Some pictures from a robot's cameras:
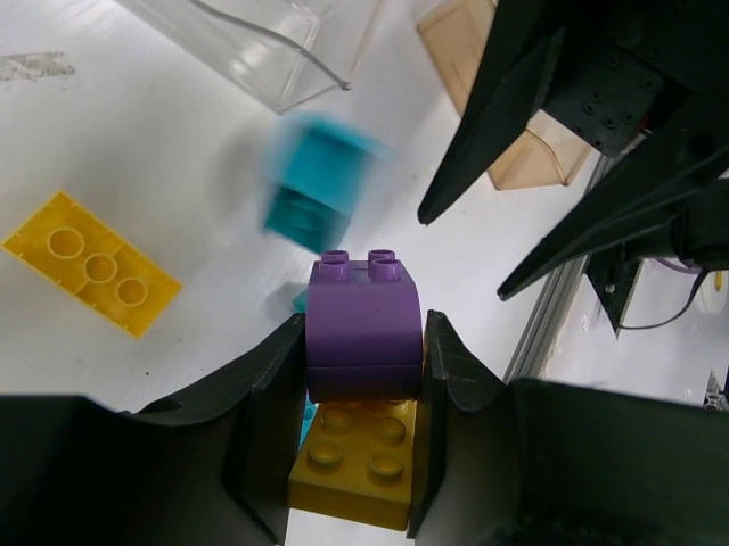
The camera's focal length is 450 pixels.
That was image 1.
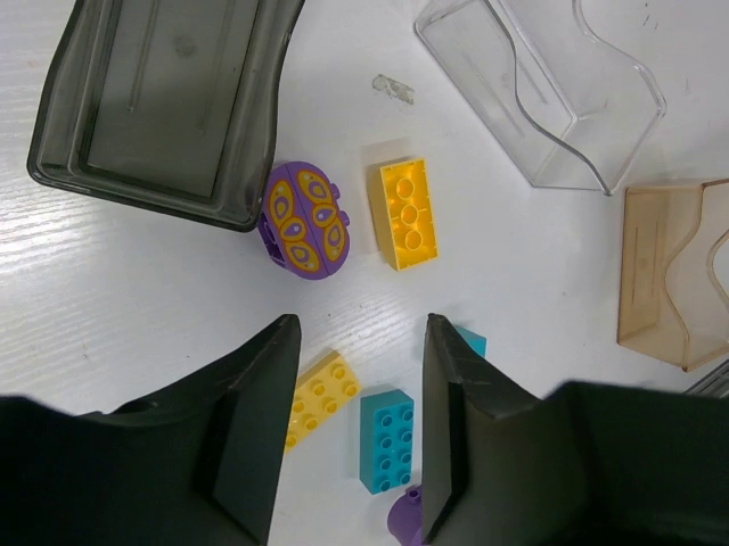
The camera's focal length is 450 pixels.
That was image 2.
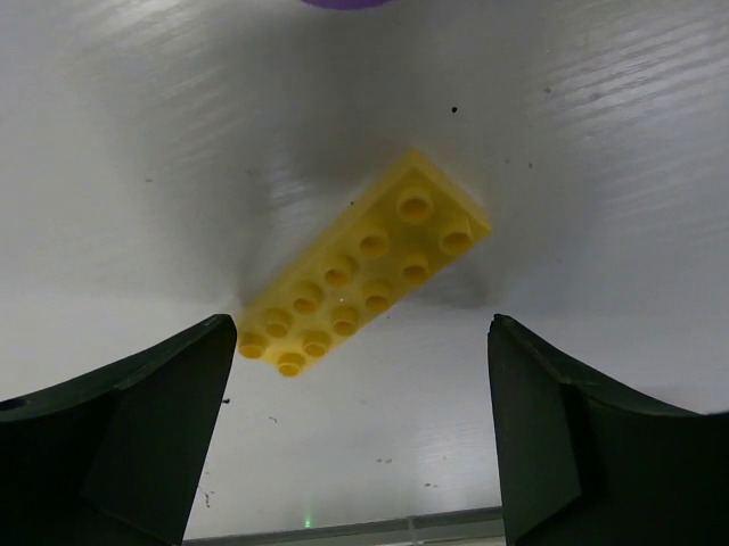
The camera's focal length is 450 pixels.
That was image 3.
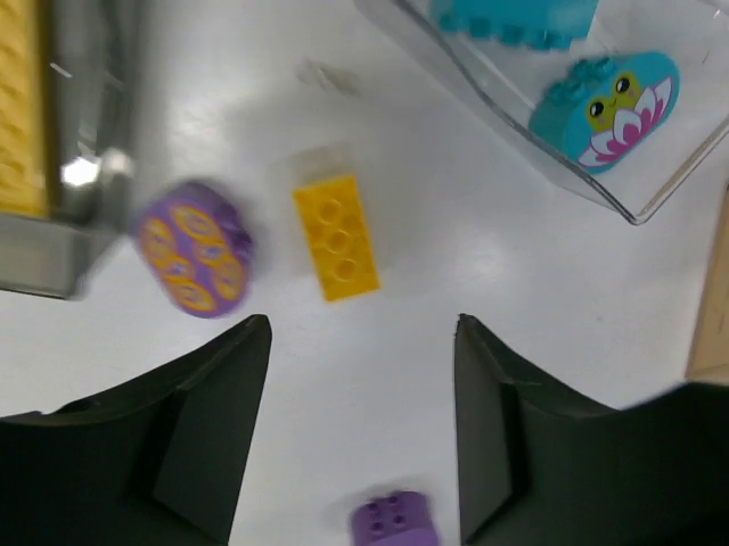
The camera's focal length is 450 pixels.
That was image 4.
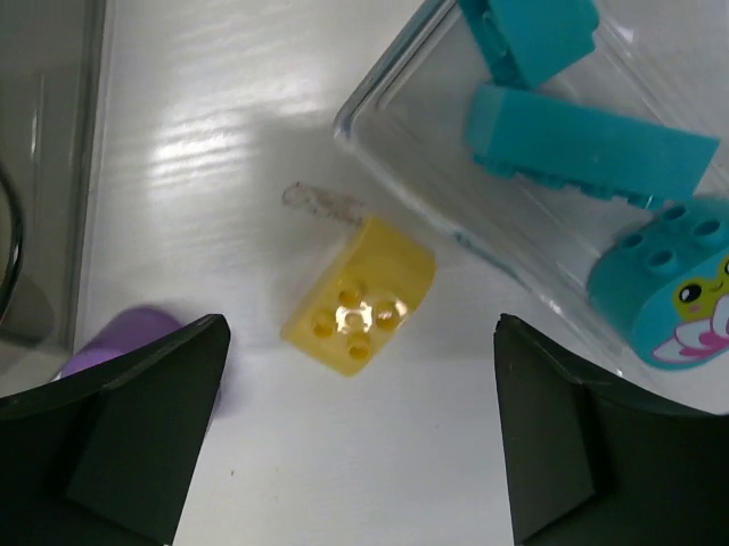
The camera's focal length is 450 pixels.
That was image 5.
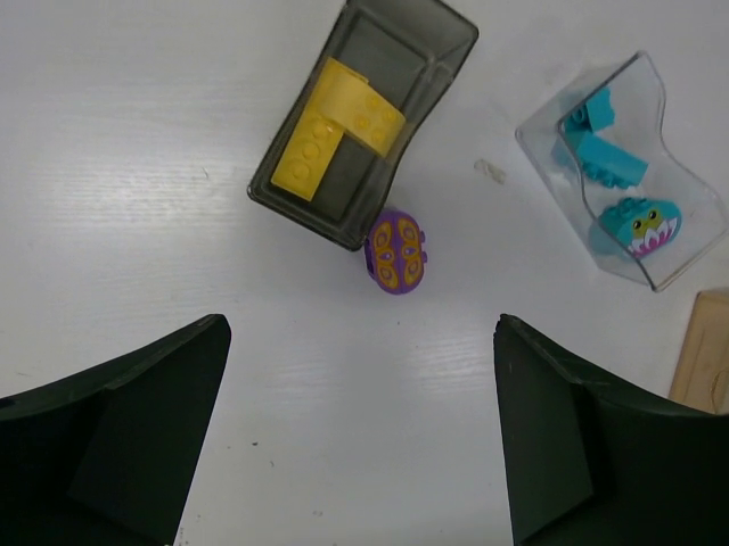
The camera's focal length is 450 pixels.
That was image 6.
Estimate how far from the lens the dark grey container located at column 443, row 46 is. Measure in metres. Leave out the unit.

0.308

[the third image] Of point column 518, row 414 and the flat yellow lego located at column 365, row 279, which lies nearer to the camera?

point column 518, row 414

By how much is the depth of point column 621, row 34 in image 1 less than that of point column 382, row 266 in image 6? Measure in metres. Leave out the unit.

0.183

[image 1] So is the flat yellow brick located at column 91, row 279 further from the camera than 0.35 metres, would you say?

no

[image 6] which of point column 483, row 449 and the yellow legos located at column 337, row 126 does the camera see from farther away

point column 483, row 449

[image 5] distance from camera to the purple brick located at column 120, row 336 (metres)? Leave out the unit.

0.164

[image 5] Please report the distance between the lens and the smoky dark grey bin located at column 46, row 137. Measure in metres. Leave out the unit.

0.155

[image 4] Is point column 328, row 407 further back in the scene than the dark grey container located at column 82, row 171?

yes

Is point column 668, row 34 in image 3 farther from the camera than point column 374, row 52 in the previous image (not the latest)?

no

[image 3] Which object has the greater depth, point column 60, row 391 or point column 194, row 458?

point column 194, row 458

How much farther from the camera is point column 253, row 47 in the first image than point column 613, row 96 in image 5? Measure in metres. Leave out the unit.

0.102

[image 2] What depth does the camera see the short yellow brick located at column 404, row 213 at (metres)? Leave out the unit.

0.269

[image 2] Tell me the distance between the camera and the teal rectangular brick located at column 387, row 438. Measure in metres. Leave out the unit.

0.295

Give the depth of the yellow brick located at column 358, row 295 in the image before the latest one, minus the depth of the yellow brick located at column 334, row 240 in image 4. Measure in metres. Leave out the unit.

-0.068

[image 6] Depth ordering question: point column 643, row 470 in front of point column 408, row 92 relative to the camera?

yes

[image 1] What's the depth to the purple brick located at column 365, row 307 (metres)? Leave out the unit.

0.127

